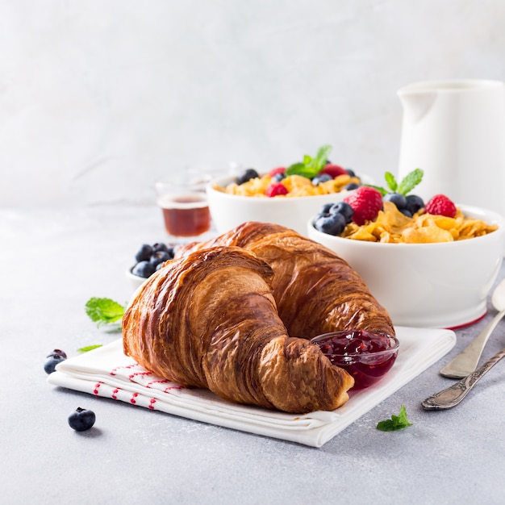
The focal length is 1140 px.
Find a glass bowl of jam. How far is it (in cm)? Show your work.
Pixel: (360, 353)
Edge pixels: (310, 341), (394, 362)
Size in pixels = sqrt((394 - 310)^2 + (362 - 341)^2) = 87 px
Real size ≈ 4.9 cm
Distance = focal length * real size / size in pixels = 1140 * 4.9 / 87 = 64.2 cm
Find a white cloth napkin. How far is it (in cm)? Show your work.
Pixel: (241, 417)
Edge pixels: (51, 381), (454, 343)
Size in pixels = sqrt((454 - 51)^2 + (381 - 343)^2) = 405 px
Real size ≈ 23.6 cm
Distance = focal length * real size / size in pixels = 1140 * 23.6 / 405 = 66.4 cm
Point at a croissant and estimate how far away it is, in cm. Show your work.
Pixel: (227, 334)
Edge pixels: (140, 287), (345, 400)
Size in pixels = sqrt((345 - 140)^2 + (400 - 287)^2) = 234 px
Real size ≈ 13.3 cm
Distance = focal length * real size / size in pixels = 1140 * 13.3 / 234 = 64.8 cm
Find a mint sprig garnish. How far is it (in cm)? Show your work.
Pixel: (402, 184)
Edge pixels: (366, 185), (422, 177)
Size in pixels = sqrt((422 - 366)^2 + (185 - 177)^2) = 57 px
Real size ≈ 4.2 cm
Distance = focal length * real size / size in pixels = 1140 * 4.2 / 57 = 84.0 cm
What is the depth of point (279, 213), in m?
0.90
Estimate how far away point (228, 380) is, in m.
0.64
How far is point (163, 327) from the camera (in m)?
0.65
